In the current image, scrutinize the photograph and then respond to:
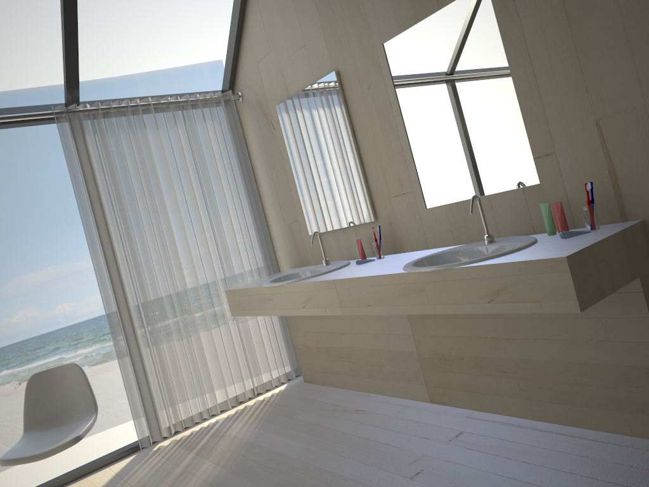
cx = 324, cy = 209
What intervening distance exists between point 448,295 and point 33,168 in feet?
41.2

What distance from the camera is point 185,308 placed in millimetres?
3588

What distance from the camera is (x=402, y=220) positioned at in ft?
9.80

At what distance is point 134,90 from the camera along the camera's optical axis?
13496 mm

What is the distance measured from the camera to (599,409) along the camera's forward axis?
216cm

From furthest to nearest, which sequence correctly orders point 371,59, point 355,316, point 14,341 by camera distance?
point 14,341
point 355,316
point 371,59

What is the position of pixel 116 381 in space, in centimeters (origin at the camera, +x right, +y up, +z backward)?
(-471, -388, -1269)

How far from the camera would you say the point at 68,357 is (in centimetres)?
1234

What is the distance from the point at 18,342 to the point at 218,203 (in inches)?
408

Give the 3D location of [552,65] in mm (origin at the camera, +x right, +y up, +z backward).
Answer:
(881, 557, -2169)

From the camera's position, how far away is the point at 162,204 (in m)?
3.57

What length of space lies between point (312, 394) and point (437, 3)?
7.91 ft

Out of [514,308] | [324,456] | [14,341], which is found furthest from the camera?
[14,341]

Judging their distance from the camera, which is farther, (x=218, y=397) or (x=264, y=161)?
(x=264, y=161)

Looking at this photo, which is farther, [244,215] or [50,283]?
[50,283]

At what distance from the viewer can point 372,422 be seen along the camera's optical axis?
285 centimetres

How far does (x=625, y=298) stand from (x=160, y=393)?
8.52ft

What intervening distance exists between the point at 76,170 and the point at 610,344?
9.49 ft

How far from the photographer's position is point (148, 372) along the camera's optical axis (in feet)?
11.1

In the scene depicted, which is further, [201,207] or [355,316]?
[201,207]

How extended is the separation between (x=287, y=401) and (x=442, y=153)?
74.5 inches

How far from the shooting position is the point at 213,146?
387 centimetres

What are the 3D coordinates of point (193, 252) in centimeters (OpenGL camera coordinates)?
(-85, -28, -365)
